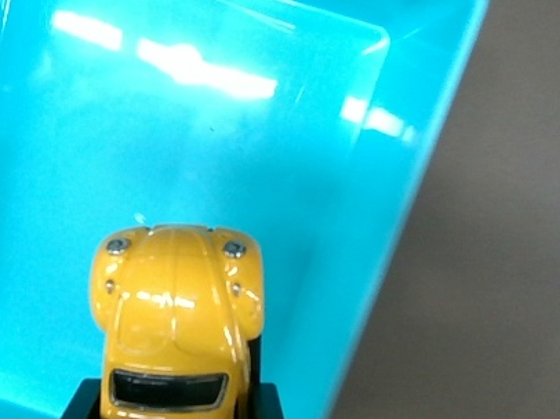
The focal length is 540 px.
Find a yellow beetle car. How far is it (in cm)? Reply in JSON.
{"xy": [174, 288], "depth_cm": 13.8}
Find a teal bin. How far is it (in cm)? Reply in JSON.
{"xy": [88, 65], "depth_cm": 31.7}
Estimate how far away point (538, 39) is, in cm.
29.4
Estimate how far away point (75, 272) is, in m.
0.344
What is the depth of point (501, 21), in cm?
29.4
